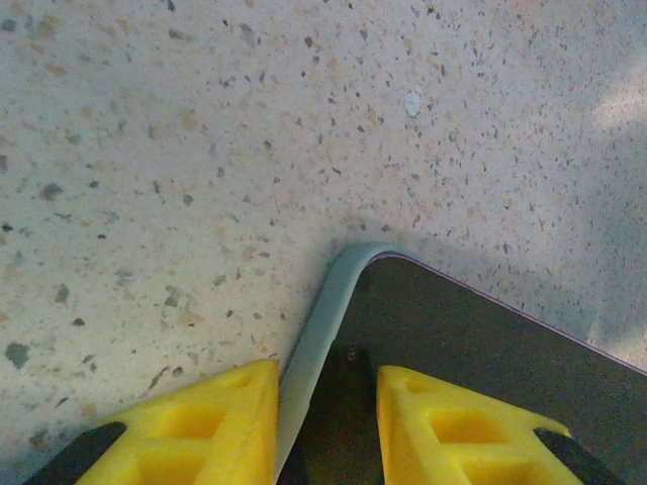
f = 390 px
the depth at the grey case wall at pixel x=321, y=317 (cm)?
9.9 centimetres.
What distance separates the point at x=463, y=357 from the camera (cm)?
11.5 centimetres.
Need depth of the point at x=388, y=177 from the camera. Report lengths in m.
0.118 metres.
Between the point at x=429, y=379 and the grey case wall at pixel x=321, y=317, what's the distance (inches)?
1.2 inches.
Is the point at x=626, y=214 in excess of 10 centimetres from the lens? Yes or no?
Yes.
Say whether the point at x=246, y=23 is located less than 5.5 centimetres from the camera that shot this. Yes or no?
No.
